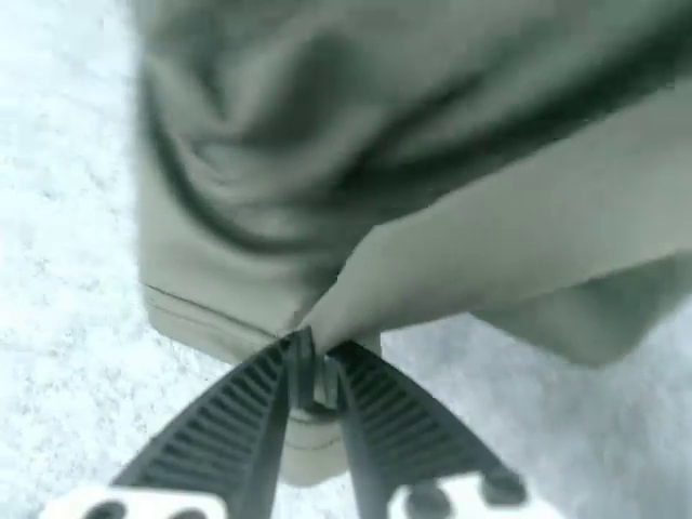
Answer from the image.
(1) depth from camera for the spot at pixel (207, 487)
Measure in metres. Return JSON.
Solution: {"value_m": 0.079}
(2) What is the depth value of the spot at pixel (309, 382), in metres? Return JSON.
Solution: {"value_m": 0.122}
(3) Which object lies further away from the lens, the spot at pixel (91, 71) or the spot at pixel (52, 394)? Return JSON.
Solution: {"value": "spot at pixel (52, 394)"}
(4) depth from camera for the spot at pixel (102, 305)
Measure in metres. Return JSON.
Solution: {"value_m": 0.217}
